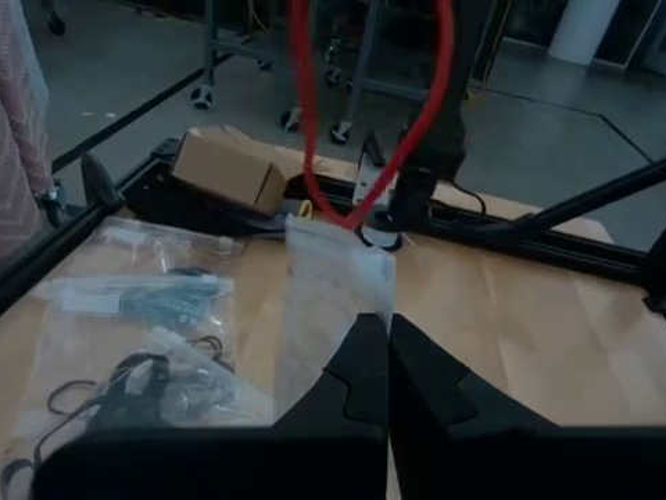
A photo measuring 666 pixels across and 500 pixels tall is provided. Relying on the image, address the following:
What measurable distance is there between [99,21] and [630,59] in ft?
20.65

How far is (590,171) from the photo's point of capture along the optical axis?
10.261 ft

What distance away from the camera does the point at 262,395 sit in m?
0.37

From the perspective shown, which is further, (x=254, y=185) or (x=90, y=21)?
(x=90, y=21)

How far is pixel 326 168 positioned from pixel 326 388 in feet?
2.24

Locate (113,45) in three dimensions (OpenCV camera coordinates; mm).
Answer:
(-1693, -1579, 3489)

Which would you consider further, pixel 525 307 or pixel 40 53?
pixel 40 53

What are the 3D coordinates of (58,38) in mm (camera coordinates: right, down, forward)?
(-2049, -1585, 3393)

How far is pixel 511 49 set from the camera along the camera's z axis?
6085 millimetres

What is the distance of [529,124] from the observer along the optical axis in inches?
148.45

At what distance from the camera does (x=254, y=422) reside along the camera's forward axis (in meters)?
0.35

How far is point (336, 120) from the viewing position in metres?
2.95

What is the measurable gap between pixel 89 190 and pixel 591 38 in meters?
6.66

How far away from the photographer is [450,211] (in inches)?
25.89

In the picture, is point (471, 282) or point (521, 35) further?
point (521, 35)

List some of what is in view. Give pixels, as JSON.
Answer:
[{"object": "red rubber band", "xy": [422, 124]}]

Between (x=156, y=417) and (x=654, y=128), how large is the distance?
5319mm

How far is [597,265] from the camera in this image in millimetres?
629
